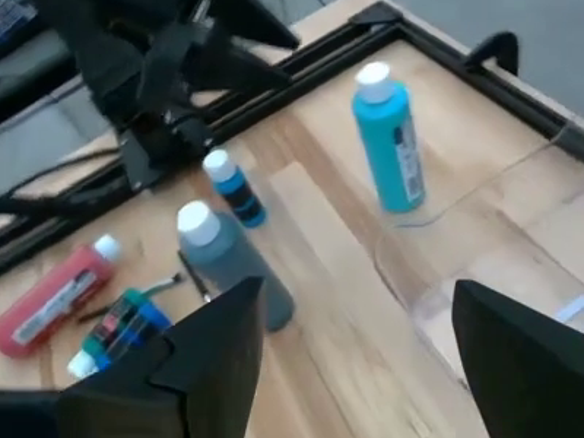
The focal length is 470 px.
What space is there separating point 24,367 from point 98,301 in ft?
0.342

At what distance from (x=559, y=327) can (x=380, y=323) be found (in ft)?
1.198

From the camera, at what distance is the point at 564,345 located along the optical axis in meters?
0.070

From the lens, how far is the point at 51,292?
1.764 feet

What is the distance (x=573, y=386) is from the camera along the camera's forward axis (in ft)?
0.206

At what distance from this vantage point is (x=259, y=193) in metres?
0.584

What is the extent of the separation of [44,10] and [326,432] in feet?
1.699

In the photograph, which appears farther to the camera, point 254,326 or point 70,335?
point 70,335

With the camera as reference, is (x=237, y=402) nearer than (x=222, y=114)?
Yes

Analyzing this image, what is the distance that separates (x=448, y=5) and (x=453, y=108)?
1880mm

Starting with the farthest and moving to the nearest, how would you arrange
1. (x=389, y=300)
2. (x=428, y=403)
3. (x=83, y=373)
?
(x=83, y=373) > (x=389, y=300) > (x=428, y=403)

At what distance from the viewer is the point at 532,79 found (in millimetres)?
1707

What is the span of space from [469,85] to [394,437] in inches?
16.37

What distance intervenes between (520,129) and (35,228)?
632 millimetres

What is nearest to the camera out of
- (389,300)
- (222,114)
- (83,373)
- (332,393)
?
(332,393)

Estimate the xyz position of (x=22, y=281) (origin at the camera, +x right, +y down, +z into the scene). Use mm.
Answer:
(-349, 81, 631)

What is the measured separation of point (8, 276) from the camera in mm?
647

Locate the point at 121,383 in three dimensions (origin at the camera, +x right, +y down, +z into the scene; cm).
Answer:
(-2.2, 2.1, 6.2)

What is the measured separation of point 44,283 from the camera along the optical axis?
543mm

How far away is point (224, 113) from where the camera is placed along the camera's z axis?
2.229 feet

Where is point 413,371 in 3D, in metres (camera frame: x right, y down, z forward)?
(0.104, 0.129, 0.397)

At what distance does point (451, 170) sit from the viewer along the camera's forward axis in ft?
1.663

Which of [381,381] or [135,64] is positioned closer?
[381,381]
